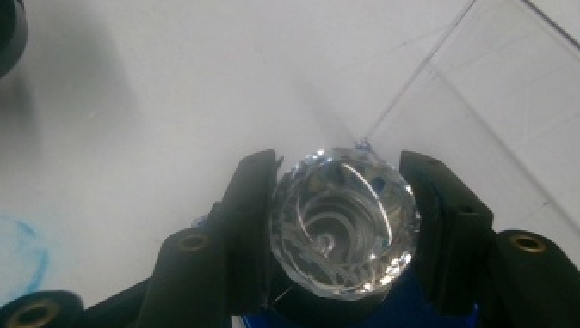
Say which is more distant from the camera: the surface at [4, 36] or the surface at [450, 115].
The surface at [450, 115]
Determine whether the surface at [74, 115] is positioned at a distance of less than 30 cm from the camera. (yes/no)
Yes
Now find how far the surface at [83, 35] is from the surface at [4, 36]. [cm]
8.5 cm
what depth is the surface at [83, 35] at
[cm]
22.3 cm
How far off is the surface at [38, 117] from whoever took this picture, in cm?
19.5 cm
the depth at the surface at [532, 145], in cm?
19.6 cm
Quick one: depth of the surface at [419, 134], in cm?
19.7 cm
